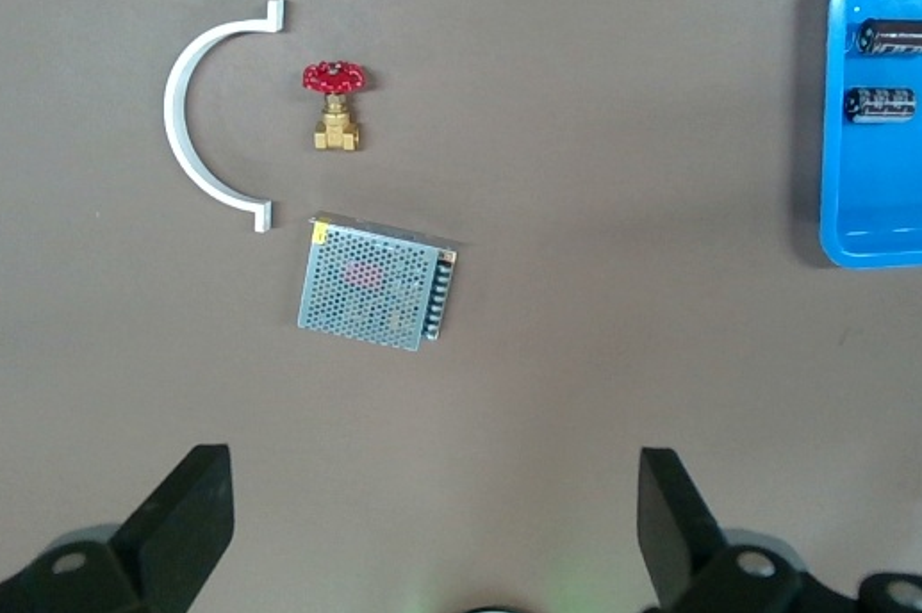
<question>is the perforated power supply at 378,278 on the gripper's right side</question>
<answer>Nope</answer>
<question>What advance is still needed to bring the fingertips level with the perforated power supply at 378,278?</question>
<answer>44 cm ahead.</answer>
